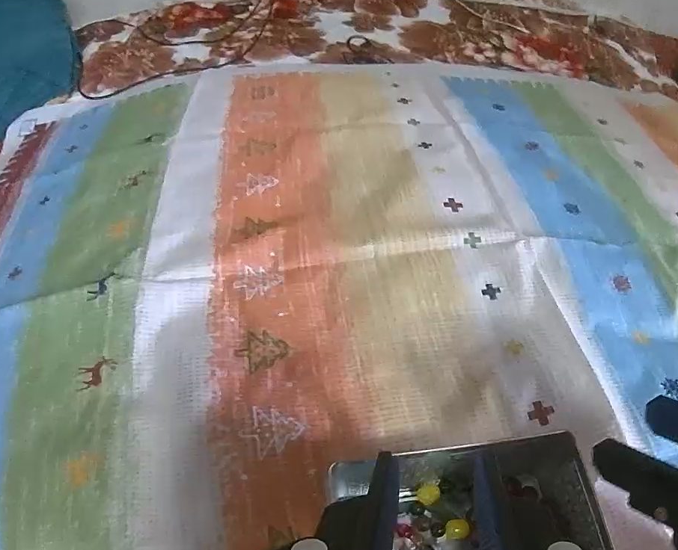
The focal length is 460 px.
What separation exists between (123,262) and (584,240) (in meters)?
0.444

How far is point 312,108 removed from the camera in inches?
22.70

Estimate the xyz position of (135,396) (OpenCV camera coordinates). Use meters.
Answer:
(-0.153, 0.081, 0.307)

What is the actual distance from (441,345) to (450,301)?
4.4cm

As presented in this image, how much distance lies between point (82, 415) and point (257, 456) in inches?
5.69

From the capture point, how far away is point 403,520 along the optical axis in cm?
24.3

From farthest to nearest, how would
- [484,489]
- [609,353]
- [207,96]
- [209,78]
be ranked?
[209,78] → [207,96] → [609,353] → [484,489]

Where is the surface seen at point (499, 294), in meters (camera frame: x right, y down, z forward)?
(0.134, 0.014, 0.370)

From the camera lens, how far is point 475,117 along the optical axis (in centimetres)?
58.2

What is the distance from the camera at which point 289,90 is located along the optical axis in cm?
61.2

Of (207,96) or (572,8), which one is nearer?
(207,96)

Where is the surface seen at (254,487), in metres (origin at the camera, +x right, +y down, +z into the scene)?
(-0.057, 0.128, 0.261)

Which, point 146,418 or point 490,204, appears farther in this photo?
point 490,204

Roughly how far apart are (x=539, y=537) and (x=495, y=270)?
33.4 cm

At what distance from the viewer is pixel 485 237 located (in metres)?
0.410

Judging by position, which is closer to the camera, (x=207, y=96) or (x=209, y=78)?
(x=207, y=96)

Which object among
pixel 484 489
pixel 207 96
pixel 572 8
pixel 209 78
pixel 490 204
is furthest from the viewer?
pixel 572 8

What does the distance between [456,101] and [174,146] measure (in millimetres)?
381

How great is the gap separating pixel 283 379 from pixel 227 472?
3.12 inches

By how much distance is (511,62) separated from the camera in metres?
0.745

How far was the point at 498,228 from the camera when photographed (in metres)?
0.421

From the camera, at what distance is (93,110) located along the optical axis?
24.27 inches

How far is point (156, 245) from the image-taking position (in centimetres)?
40.8
